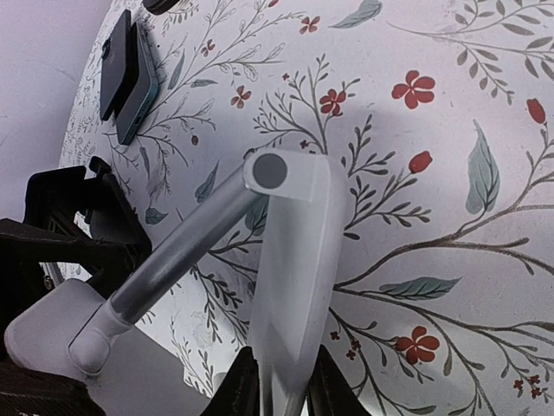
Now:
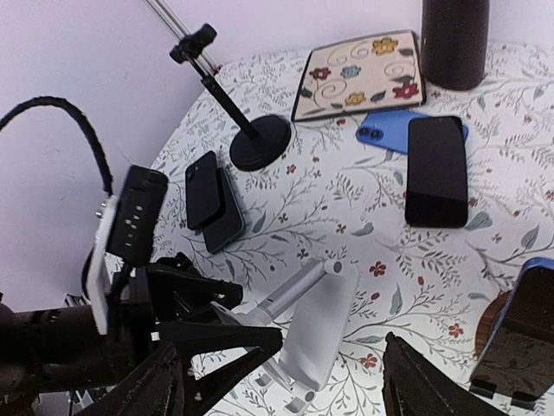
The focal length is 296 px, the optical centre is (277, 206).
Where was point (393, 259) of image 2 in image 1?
[449, 60]
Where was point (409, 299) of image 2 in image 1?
[517, 164]
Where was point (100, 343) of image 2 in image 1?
moved
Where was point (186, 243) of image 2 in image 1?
[106, 141]
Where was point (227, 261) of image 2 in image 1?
[141, 149]
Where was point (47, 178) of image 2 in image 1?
out of view
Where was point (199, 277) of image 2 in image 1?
moved
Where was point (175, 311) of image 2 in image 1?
moved
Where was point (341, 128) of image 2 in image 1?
out of view
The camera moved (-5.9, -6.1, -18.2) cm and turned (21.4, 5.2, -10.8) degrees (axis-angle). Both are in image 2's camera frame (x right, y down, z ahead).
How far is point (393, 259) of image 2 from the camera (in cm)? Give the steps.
Match in image 1: (449, 60)
Lens distortion: too large to triangulate
Estimated depth ≈ 29.0 cm
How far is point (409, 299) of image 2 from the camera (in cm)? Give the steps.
Match in image 1: (517, 164)
Lens distortion: too large to triangulate
Estimated depth ≈ 26.2 cm
